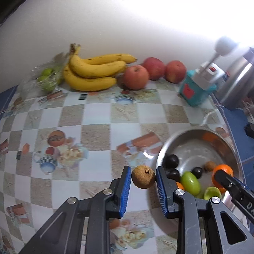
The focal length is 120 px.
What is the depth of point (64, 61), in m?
0.294
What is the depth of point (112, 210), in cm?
6.1
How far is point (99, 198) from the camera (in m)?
0.068
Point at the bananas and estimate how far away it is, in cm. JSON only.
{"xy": [95, 72], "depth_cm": 25.8}
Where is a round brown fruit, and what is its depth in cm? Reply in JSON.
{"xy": [143, 177], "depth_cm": 11.1}
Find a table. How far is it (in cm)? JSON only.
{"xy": [97, 117], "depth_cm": 25.9}
